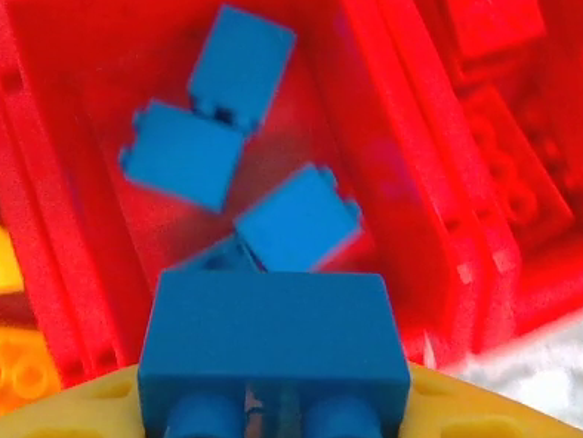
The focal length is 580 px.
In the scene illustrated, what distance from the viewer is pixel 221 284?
0.08 m

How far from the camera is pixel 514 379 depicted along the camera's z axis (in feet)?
0.86

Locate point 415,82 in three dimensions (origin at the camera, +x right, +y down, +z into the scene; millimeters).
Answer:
(39, -43, 183)

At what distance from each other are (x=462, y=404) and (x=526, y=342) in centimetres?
20.7

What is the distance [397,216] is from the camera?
220 mm

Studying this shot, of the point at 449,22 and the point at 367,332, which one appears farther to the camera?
the point at 449,22

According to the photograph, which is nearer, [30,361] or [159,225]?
[30,361]

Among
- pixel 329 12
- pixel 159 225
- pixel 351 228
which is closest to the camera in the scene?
pixel 329 12

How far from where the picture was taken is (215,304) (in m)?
0.08

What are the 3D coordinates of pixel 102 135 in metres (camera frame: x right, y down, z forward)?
(-0.082, -0.036, 0.245)

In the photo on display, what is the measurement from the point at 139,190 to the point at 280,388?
0.618ft

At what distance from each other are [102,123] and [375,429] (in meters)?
0.21

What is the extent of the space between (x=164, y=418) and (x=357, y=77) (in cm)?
15.1

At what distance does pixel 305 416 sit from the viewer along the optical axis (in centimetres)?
7.5

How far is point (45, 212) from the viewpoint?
0.549 ft

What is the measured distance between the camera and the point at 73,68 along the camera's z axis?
0.771 ft

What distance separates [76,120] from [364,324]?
0.18 m

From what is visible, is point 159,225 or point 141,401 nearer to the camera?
point 141,401

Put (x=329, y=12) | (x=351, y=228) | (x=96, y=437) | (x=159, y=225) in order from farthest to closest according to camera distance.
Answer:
(x=159, y=225), (x=351, y=228), (x=329, y=12), (x=96, y=437)

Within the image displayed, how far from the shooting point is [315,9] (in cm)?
21.6

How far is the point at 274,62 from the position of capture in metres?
0.22

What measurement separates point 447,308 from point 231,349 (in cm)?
14.2

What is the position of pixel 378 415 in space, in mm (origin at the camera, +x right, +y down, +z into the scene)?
(11, 25, 75)
